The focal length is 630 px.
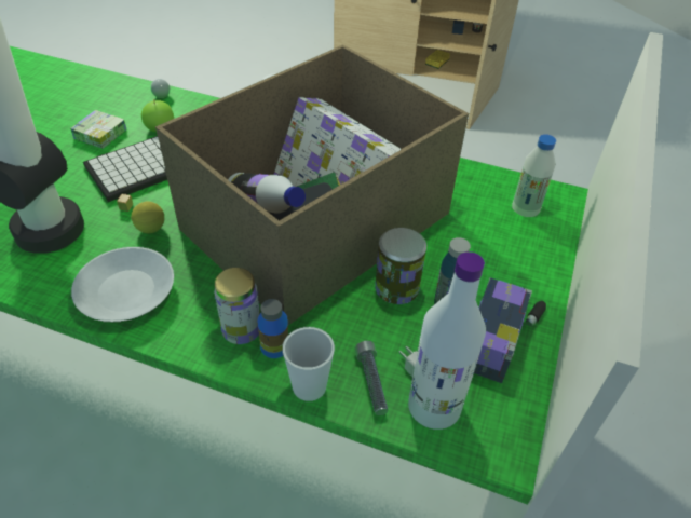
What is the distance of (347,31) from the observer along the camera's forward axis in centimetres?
279.2

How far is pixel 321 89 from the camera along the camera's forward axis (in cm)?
118.7

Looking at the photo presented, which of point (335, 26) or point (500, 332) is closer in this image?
point (500, 332)

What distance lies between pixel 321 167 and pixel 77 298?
45.6cm

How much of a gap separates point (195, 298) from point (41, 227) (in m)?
0.301

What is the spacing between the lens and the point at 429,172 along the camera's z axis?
3.418ft

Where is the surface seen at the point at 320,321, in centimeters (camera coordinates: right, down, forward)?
(-4.0, 9.9, 100.2)

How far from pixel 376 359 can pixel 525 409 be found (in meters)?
0.226

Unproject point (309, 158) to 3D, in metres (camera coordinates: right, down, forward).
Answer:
(-0.065, -0.180, 1.125)

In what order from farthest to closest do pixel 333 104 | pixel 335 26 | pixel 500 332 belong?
pixel 335 26, pixel 333 104, pixel 500 332

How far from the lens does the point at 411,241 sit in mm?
976

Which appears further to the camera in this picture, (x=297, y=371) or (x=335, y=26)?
(x=335, y=26)

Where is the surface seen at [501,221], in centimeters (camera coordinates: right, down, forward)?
(29.1, -6.9, 117.4)

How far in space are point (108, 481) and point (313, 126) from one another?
40.43 inches

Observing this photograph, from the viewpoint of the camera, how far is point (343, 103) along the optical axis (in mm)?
1246

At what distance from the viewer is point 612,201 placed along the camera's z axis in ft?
2.898

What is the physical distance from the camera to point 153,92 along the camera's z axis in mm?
1400

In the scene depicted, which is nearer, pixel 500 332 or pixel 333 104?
pixel 500 332

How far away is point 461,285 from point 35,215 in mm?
746

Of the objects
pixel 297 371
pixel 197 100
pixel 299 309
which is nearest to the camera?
pixel 297 371

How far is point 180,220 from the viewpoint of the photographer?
1.107 metres

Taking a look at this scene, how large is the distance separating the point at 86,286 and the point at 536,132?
2059mm

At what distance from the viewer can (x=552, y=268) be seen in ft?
3.594
